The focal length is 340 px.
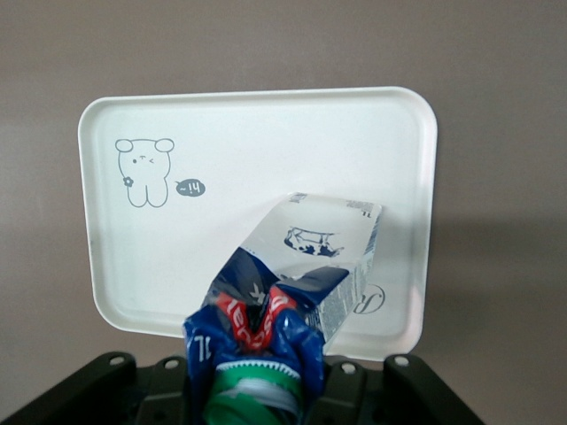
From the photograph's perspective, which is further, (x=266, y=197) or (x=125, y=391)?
(x=266, y=197)

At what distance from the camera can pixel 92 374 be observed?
98 mm

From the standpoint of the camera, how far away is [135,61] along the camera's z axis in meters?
0.303

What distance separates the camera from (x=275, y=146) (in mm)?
286

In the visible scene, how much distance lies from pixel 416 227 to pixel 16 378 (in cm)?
46.9

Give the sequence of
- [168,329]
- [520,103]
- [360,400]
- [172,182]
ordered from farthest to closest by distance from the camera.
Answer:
[168,329] → [172,182] → [520,103] → [360,400]

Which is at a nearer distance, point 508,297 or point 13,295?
point 508,297

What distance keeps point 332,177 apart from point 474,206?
0.112 metres

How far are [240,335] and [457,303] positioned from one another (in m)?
0.231

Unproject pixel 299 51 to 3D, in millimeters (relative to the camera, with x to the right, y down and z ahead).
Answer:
(11, -130, 273)

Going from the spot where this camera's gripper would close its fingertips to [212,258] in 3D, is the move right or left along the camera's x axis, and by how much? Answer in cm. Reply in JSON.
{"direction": "left", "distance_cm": 5.7}

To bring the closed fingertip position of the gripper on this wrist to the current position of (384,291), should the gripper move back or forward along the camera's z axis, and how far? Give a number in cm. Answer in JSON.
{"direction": "forward", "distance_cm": 12.0}

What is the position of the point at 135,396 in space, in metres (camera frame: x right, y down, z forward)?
(-0.045, 0.054, 0.101)

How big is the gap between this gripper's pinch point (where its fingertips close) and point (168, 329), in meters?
0.206

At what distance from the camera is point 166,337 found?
0.341m

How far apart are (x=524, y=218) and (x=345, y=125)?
0.502ft

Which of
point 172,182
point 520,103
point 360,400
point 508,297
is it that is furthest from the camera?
point 172,182

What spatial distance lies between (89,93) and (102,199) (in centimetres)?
10.0

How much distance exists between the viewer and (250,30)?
10.97 inches

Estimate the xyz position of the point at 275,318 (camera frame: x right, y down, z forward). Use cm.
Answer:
(-0.3, 3.4, 11.0)

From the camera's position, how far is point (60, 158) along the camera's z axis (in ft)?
1.101

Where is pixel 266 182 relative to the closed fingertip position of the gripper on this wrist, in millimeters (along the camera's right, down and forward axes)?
(-6, -86, 129)

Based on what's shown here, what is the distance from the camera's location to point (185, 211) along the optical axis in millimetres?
314

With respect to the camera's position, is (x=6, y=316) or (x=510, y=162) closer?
(x=510, y=162)

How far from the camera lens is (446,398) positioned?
3.43 inches

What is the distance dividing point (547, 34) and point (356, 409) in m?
0.280

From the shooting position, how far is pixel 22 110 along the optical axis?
1.102 ft
